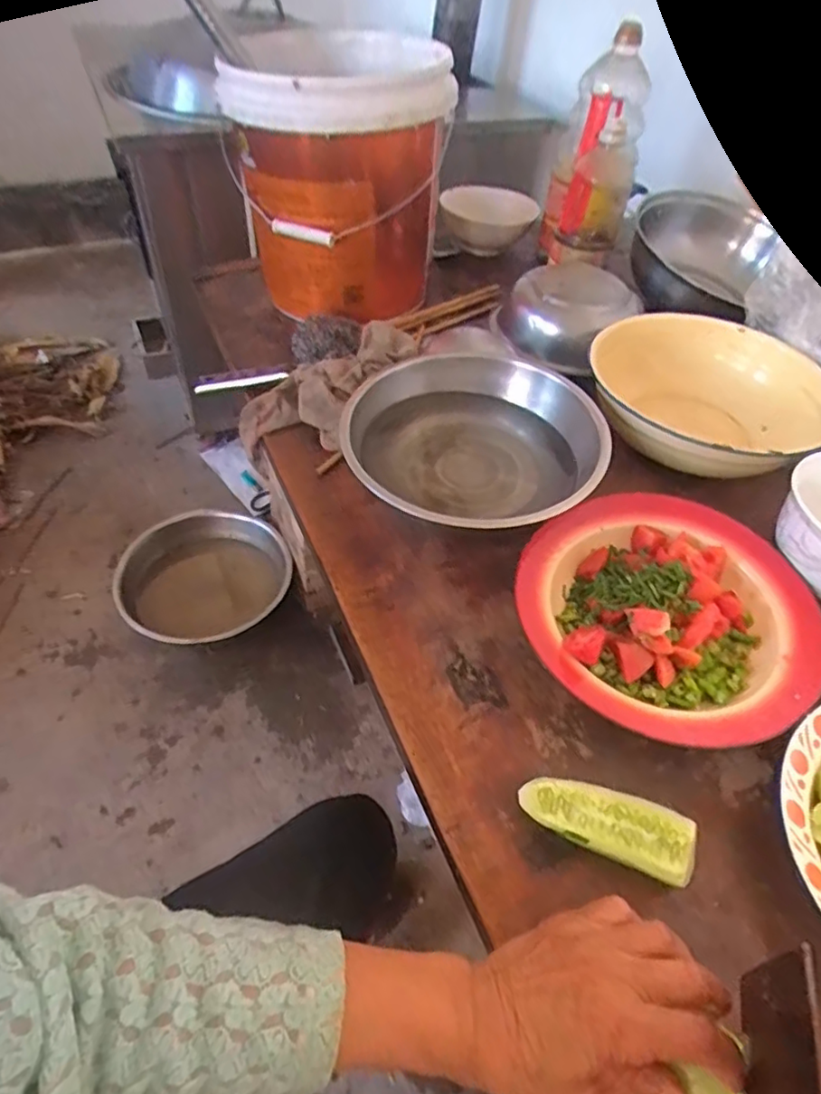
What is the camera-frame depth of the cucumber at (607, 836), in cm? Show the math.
Opposite edges: (521, 785), (695, 861)
Physical size across the line of sight ≈ 12.4 cm
Size in the image = √((695 − 521)² + (861 − 785)²) = 190 px
Focal length ≈ 610 px
Distance from the camera = focal length × physical size / size in the image = 610 × 12.4 / 190 = 39.8 cm
